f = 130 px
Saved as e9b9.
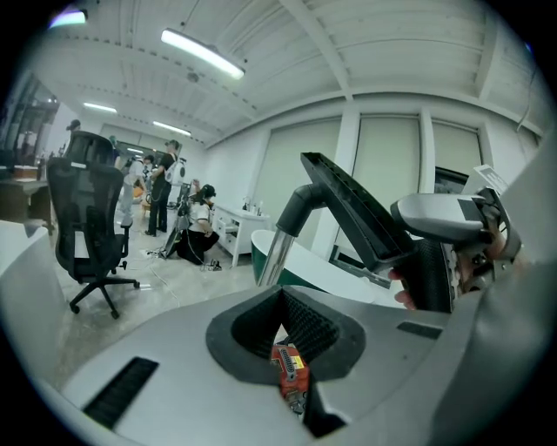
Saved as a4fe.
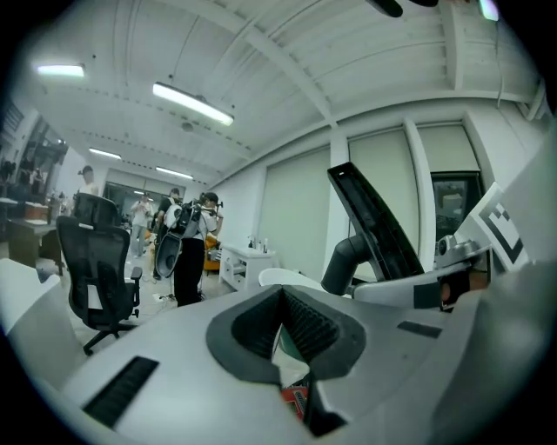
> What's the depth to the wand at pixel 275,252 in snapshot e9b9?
0.19 m
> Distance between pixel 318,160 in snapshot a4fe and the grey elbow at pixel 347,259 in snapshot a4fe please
2.19 m
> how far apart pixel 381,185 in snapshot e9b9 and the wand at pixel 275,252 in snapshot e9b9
1.64 m
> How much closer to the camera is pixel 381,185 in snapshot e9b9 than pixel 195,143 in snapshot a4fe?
1.24 m
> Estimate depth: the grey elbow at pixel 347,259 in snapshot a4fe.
0.14 m
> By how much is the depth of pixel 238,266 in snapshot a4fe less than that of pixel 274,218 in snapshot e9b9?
0.47 m
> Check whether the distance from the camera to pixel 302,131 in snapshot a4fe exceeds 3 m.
Nope
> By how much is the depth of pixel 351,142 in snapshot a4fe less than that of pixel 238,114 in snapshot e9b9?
0.98 m
